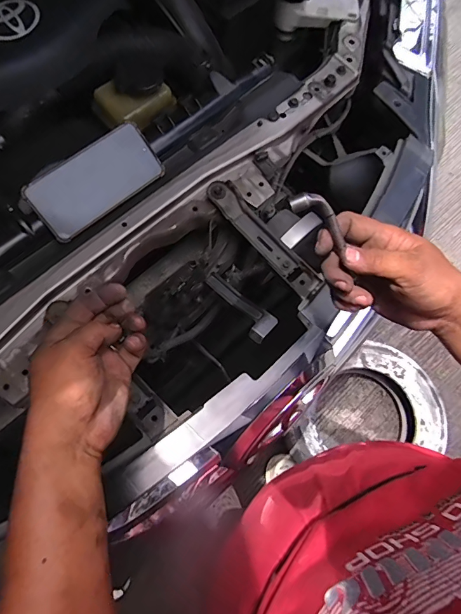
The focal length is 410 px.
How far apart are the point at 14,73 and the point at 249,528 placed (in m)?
0.649

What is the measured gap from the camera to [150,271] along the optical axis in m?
0.652

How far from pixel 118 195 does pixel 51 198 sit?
0.263 feet

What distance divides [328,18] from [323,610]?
2.556 ft

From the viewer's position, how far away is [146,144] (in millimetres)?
537

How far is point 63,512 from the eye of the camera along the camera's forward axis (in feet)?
1.003

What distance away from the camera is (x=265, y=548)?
39.0 centimetres

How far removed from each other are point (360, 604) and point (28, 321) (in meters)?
0.440

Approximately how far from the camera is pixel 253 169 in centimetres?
58.3

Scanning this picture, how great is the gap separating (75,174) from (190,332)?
256 mm

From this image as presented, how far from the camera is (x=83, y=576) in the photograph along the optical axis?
11.80 inches

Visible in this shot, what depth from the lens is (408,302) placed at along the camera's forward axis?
0.386 m

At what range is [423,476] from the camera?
14.17 inches

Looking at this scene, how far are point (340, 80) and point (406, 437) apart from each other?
123.9 centimetres

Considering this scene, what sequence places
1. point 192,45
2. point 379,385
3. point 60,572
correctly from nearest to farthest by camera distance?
point 60,572
point 192,45
point 379,385

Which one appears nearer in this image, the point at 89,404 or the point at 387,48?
the point at 89,404

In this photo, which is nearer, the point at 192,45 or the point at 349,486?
the point at 349,486

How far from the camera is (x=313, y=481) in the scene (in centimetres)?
42.2

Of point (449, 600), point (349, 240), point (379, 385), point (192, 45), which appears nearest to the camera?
point (449, 600)

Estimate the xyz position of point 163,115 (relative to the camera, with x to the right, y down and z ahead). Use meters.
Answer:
(-0.092, -0.264, 0.566)

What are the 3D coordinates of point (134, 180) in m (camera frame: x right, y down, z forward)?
(-0.125, -0.164, 0.533)

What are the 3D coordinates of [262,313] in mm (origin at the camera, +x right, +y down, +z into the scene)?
(40, 8, 518)

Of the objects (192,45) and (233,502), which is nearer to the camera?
(192,45)
